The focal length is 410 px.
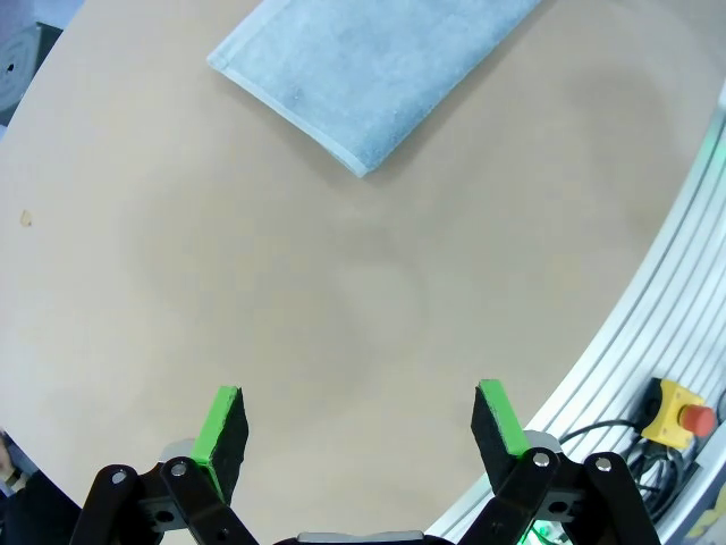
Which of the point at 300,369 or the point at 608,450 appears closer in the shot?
the point at 300,369

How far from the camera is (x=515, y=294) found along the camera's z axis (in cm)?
30.7

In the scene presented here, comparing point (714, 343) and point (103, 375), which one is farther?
point (714, 343)

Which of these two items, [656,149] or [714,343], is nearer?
[656,149]

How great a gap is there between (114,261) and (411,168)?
0.859ft

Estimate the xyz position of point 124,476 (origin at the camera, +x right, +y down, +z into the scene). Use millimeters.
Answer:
(-61, 51, 85)

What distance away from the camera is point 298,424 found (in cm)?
32.2

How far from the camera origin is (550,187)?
0.299m

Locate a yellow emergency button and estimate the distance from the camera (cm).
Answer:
[681, 414], 38.6 cm

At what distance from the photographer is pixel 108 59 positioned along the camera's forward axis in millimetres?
296

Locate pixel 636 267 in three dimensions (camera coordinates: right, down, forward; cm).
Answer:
(23.9, -1.0, 30.2)

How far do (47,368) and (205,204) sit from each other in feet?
0.816

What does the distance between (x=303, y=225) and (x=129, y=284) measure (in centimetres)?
16.1

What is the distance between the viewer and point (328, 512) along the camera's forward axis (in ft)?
1.082

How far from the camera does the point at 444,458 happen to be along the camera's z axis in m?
0.321

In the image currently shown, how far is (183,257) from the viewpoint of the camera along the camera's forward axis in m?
0.311

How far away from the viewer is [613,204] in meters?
0.298

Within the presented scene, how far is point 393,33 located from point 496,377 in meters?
0.289
